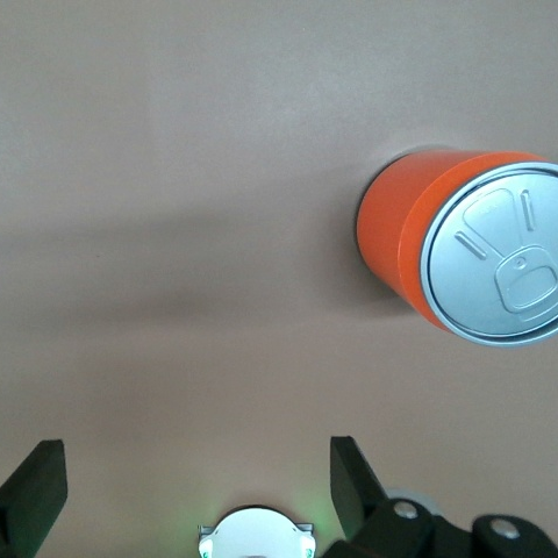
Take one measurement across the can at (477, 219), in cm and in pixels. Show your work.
True size: about 17.4 cm
Endpoints: (477, 151), (477, 342)
Apparent size = 342 - 151 = 191 px
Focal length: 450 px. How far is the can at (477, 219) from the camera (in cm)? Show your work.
Distance from the camera = focal length * true size / apparent size = 450 * 17.4 / 191 = 41.0 cm
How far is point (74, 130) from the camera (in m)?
0.573
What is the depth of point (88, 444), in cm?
70.7
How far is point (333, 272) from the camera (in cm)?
61.1
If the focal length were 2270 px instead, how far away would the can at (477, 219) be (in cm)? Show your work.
Distance from the camera = focal length * true size / apparent size = 2270 * 17.4 / 191 = 206.8 cm
